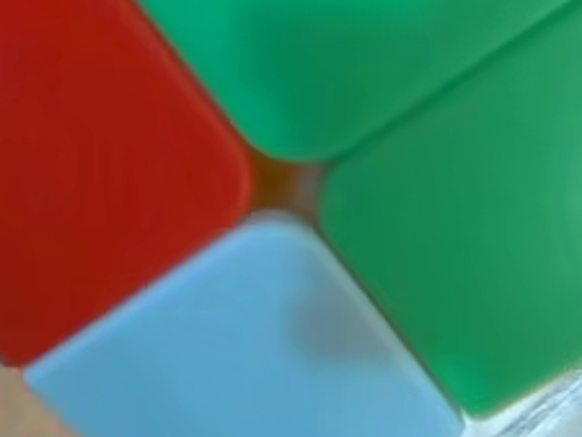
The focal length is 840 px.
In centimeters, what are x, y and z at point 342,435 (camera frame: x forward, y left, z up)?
(7.5, -0.4, -1.9)

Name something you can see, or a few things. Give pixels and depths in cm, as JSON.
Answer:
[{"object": "coloured cube", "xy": [283, 120], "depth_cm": 6.5}]

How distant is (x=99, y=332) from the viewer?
69 millimetres

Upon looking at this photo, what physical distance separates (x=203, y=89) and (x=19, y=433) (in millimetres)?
83

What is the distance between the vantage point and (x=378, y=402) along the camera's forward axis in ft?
0.245

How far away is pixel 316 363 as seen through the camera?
0.072 metres

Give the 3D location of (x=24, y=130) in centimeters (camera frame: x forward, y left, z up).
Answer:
(6.1, 2.0, 0.7)

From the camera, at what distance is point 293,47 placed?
2.43 inches

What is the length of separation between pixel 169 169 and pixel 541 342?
0.117 feet

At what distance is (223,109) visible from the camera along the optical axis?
63mm

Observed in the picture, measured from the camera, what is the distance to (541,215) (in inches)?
2.72

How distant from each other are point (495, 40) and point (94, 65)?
0.030 meters

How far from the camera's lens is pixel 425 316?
2.85 inches

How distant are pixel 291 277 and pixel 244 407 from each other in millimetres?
13

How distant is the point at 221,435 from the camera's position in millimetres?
74
